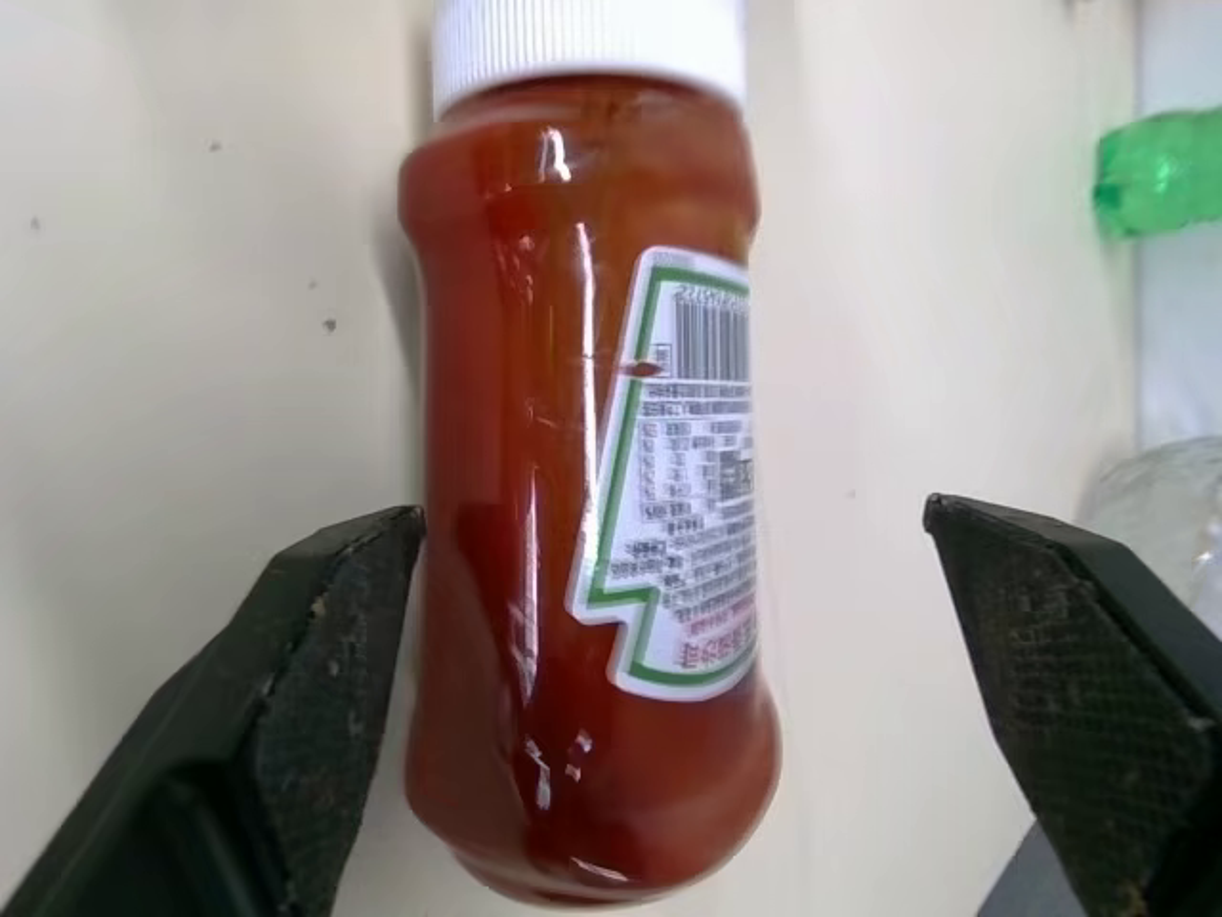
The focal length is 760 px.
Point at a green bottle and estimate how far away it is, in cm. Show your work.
Pixel: (1159, 163)
Edge pixels: (1158, 115), (1158, 232)
Apparent size = 232 − 115 = 117 px
Actual size ≈ 5.7 cm
Depth = focal length × actual size / apparent size = 760 × 5.7 / 117 = 37.0 cm
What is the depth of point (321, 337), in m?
0.119
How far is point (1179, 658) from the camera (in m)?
0.061
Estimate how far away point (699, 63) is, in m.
0.107
